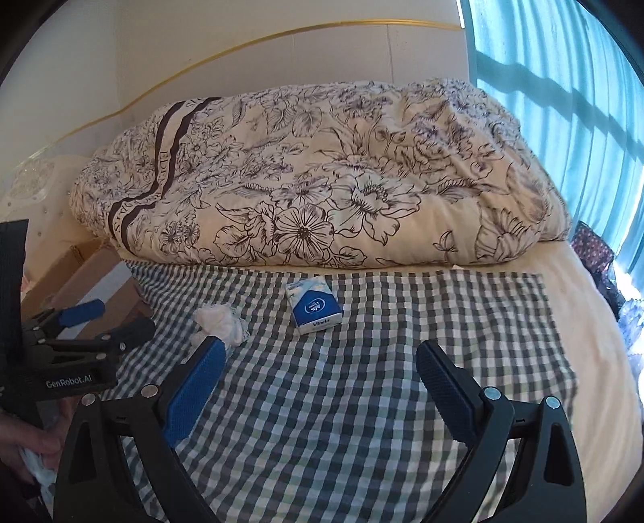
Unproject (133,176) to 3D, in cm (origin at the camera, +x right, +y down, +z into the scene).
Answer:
(-67.8, -34.0, 65.7)

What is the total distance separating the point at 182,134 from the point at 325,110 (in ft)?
1.539

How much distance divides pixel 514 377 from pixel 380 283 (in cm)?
20.2

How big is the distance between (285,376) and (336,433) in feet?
0.271

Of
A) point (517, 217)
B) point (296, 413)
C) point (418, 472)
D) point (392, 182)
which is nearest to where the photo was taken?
point (418, 472)

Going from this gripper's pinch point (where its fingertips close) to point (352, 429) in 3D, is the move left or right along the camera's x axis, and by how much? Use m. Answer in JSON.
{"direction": "right", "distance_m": 0.026}

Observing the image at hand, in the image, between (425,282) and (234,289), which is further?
(234,289)

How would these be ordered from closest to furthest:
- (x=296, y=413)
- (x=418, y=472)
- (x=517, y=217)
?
(x=418, y=472), (x=296, y=413), (x=517, y=217)

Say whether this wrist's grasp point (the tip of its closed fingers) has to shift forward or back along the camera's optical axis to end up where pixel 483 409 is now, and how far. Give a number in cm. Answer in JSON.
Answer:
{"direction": "back", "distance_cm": 6.6}

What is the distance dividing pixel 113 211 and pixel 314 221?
0.569 meters

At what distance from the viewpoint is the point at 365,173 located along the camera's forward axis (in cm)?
36.9

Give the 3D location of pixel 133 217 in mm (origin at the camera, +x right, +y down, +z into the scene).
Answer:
(-466, -132, 474)

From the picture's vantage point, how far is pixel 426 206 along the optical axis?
0.968 ft

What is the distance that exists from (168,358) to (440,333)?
1.118ft

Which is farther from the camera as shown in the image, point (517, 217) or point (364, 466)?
point (517, 217)

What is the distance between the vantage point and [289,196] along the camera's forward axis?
37.5cm

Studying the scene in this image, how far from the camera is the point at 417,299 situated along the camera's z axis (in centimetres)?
28.1

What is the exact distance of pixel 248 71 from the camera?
84.0cm

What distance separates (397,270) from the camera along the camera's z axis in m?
0.321

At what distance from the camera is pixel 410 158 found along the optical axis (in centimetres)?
35.3

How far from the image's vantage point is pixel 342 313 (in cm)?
29.5

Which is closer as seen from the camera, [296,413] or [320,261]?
[296,413]

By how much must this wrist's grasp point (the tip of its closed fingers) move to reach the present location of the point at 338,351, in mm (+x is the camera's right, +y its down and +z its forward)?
(17, 51, 132)

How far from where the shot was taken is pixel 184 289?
378 millimetres

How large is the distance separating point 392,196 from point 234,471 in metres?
0.372

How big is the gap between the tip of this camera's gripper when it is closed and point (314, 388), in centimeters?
13.1

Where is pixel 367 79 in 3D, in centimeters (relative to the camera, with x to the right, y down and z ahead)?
(18.7, -78.3, 78.6)
